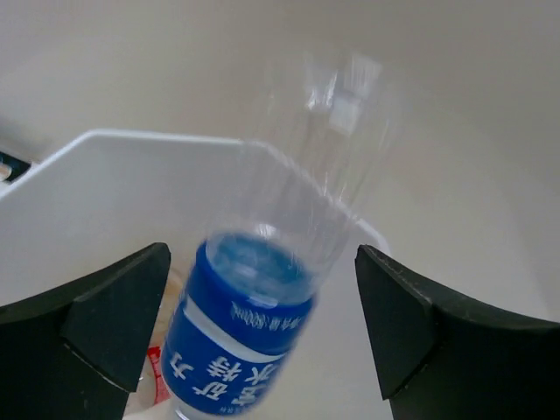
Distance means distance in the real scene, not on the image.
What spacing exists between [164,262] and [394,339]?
96 millimetres

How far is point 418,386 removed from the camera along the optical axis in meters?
0.086

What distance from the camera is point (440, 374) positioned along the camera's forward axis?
0.075 m

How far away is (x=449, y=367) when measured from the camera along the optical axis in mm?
71

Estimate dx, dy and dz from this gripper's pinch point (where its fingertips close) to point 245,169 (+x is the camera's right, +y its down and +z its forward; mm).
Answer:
(-11, -42, 50)

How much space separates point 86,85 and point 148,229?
10.20 inches

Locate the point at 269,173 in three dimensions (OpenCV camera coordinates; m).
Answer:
(-0.003, -0.023, 0.202)

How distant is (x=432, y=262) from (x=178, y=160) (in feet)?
1.020

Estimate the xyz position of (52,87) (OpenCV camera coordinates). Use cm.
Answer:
(-25.6, -14.7, 39.4)

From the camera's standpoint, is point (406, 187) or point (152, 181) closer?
point (152, 181)

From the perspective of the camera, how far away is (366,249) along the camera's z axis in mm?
137

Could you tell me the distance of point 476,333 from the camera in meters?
0.062

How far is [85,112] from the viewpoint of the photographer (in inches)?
15.70

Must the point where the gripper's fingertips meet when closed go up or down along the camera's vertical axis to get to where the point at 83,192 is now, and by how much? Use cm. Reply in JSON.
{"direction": "up", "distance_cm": 2.7}

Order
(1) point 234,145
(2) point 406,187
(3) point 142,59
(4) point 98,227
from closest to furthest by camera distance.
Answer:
(1) point 234,145, (4) point 98,227, (2) point 406,187, (3) point 142,59

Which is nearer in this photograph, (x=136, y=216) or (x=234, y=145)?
(x=234, y=145)

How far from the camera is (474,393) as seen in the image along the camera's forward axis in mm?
65

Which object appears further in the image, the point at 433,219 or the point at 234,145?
the point at 433,219

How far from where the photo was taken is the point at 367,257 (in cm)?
13.3

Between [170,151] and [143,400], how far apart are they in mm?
248

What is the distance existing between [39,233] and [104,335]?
0.091 metres

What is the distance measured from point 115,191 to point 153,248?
0.069m

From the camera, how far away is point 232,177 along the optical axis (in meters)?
0.205

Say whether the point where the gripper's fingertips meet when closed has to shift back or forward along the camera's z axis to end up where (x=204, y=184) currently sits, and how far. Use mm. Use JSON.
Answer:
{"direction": "forward", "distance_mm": 57}

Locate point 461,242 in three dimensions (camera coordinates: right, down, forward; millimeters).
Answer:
(195, 31, 354)

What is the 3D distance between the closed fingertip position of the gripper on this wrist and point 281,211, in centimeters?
7.3

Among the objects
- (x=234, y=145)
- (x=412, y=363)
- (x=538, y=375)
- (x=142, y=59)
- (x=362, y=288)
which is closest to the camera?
(x=538, y=375)
